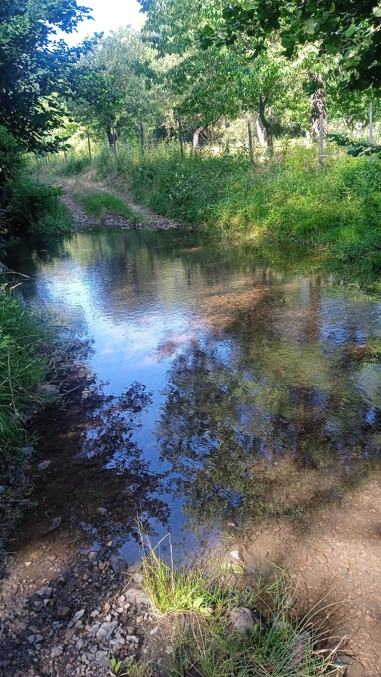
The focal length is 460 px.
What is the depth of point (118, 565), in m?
2.549
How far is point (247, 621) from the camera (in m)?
2.123
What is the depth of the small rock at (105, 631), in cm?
214.3
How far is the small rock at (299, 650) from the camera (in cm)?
200.8
